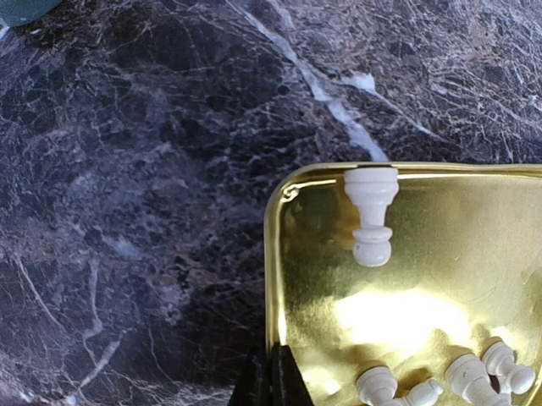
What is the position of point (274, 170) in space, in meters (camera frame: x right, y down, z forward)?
(0.003, -0.010, 0.090)

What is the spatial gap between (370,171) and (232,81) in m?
0.051

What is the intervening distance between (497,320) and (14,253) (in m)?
0.215

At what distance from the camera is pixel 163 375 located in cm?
9.8

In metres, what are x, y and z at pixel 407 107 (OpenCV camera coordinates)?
(0.050, -0.033, 0.088)

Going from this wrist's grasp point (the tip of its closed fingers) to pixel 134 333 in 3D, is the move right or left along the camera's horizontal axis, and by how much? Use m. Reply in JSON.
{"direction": "left", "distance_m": 0.052}

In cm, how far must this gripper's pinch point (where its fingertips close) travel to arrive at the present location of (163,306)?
4.2

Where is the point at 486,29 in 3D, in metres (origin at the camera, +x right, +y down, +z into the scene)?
(0.096, -0.076, 0.084)

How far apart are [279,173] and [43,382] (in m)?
0.158

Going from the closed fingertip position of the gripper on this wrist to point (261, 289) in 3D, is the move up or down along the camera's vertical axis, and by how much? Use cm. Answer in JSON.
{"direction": "up", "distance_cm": 2.5}

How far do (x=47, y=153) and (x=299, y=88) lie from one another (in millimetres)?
96

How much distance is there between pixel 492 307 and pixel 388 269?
0.059 metres

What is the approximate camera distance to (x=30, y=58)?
0.086 metres

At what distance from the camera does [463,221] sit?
89 millimetres

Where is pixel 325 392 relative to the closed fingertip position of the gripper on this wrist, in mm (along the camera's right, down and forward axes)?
(22, 20, 3)

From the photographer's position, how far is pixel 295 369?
75 mm

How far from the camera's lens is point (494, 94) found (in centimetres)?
8.7

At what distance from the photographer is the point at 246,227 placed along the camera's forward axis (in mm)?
92

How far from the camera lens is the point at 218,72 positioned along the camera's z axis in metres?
0.087

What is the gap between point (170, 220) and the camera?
0.092m

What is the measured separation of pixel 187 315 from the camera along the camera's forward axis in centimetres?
9.5

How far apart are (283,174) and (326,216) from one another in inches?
0.74
